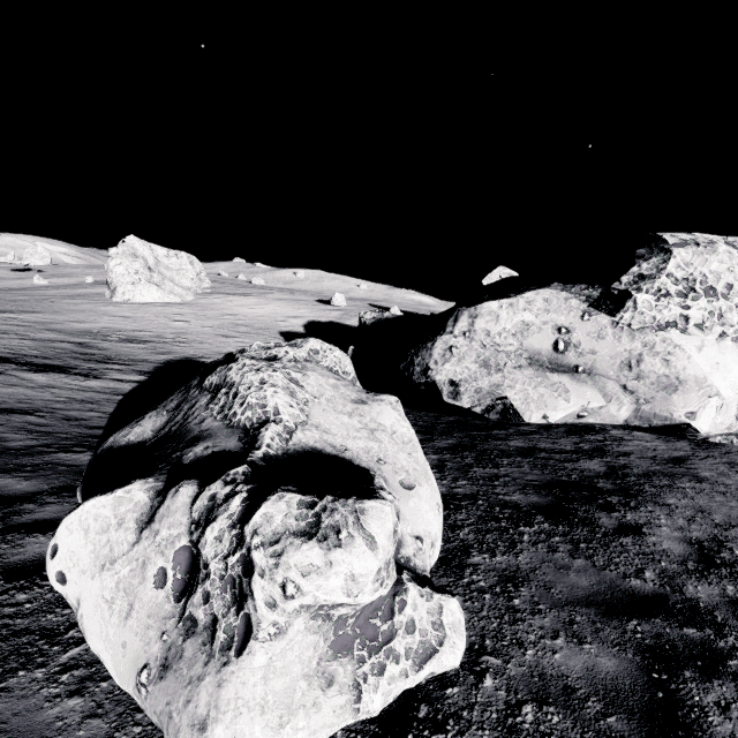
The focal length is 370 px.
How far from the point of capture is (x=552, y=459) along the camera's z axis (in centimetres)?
1057

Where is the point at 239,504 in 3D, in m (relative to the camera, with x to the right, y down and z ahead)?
(-0.93, 0.97, 2.65)

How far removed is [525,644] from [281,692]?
276 centimetres

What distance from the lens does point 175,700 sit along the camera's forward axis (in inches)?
90.7

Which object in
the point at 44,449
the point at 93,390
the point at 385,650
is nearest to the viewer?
the point at 385,650

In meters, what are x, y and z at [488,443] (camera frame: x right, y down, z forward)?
(3.84, 2.40, 11.88)

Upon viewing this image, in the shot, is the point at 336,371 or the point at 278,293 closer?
the point at 336,371

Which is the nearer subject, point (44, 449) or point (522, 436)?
point (44, 449)

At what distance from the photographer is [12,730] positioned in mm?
2498

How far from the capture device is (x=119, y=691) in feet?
9.34

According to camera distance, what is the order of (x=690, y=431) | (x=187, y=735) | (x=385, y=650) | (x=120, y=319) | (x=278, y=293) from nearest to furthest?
(x=187, y=735) → (x=385, y=650) → (x=690, y=431) → (x=120, y=319) → (x=278, y=293)

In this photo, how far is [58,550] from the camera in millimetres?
3203

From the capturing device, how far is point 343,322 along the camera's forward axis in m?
41.5

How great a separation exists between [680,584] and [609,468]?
215 inches

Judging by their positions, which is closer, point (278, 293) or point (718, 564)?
point (718, 564)

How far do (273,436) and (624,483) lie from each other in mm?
8988

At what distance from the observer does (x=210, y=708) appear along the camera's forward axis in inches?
85.1

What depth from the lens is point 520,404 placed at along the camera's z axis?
42.6 ft

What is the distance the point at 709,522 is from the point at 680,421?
5.60 meters

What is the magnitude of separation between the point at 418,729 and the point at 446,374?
12603 mm

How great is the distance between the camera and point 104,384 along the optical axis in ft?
51.0

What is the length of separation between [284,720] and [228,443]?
2.38 meters

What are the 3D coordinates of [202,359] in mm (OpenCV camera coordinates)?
(-10993, -647, 24344)
